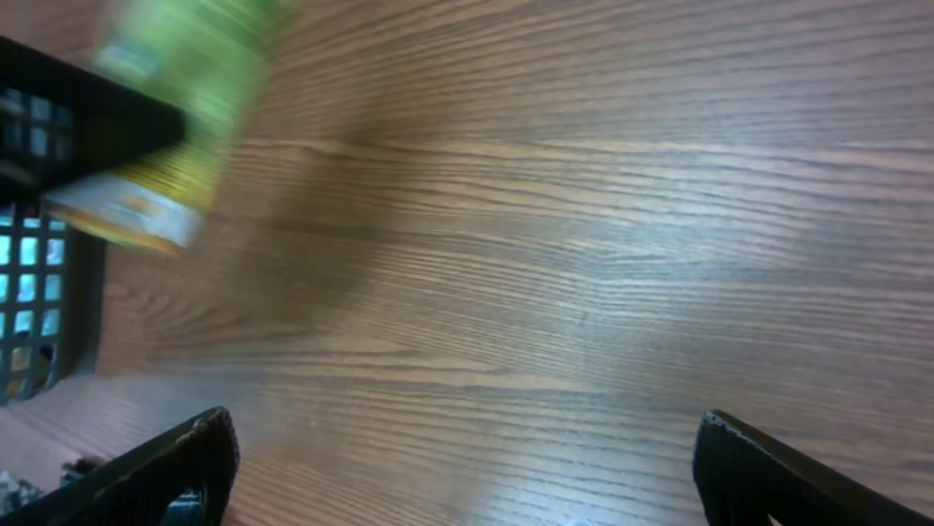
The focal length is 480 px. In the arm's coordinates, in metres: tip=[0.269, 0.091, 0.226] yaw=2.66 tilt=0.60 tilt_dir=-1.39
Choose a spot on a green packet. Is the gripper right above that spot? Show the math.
Green packet: at (183, 48)
Going straight down, the gripper lands at: (603, 326)
Offset right in the image: about -0.145 m
Offset up in the image: about 0.125 m
Image right, in the arm's axes = (cos(yaw), sin(yaw)) = (cos(2.66), sin(2.66)) = (-0.886, 0.463)
Image up, in the arm's axes = (-sin(yaw), cos(yaw)) = (-0.463, -0.886)
Move = offset right * image right + offset up * image up = -0.145 * (-0.886, 0.463) + 0.125 * (-0.463, -0.886) = (0.071, -0.178) m
New position = tip + move = (0.269, 0.091) + (0.071, -0.178) = (0.340, -0.087) m
Distance to move = sqrt(0.071^2 + (-0.178)^2) = 0.192 m
Lined up (within 0.02 m)? 0.192 >= 0.02, so no
